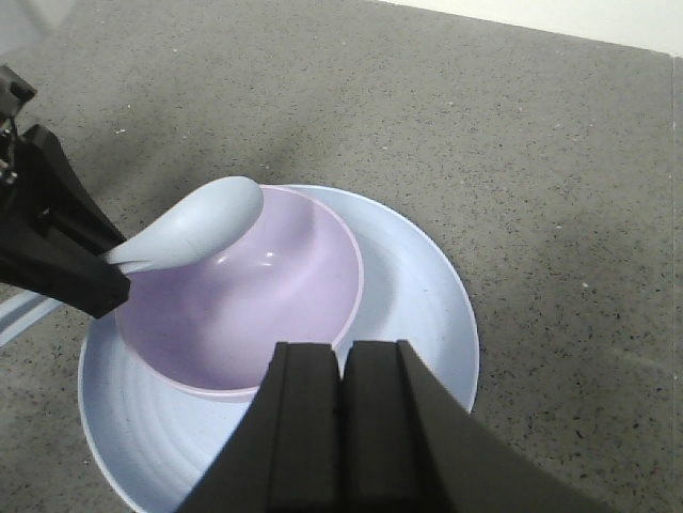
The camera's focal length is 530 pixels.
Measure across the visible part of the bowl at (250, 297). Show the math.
Real size ~ 12.7 cm
Opposite edges: (149, 367), (350, 231)
Apparent size = sqrt((350 - 149)**2 + (367 - 231)**2) = 243 px
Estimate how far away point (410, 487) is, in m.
0.076
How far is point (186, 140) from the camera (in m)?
0.443
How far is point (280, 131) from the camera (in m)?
0.449
